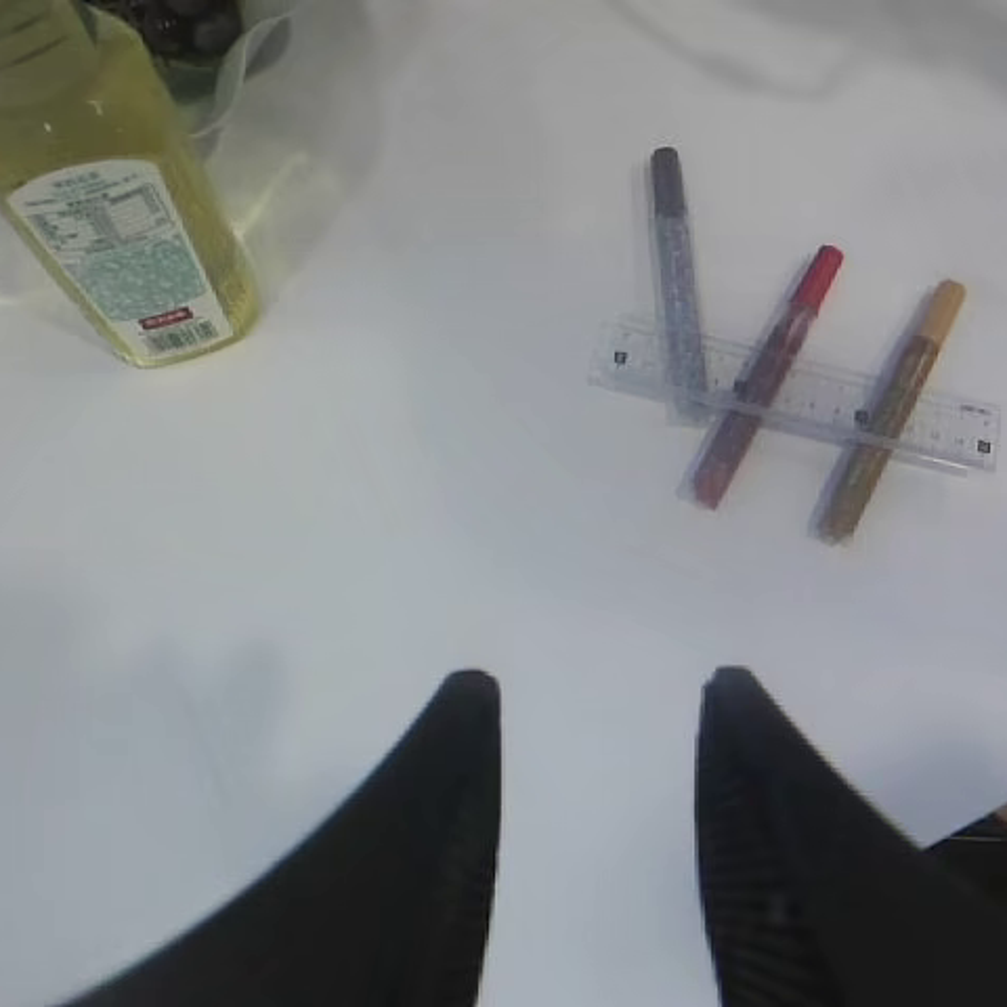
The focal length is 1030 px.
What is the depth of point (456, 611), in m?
0.396
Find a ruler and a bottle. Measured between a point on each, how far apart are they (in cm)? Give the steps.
Ruler: pixel (951, 431), depth ≈ 42.3 cm
Bottle: pixel (61, 120), depth ≈ 29.4 cm
Difference across the image ≈ 30.9 cm
Depth difference = 42.3 − 29.4 = 12.9 cm
Total distance = √(difference across the image² + depth difference²) = √(30.9² + 12.9²) = 33.5 cm
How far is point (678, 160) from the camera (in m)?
0.467
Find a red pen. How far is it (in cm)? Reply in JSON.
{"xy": [756, 389], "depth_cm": 42.5}
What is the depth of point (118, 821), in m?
0.365
